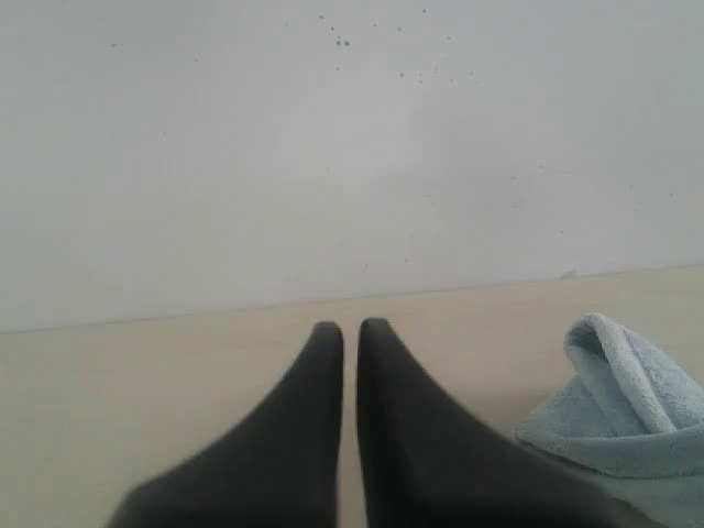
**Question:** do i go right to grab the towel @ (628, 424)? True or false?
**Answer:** True.

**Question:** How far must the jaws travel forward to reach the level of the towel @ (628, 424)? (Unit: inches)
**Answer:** Approx. 7.7 in.

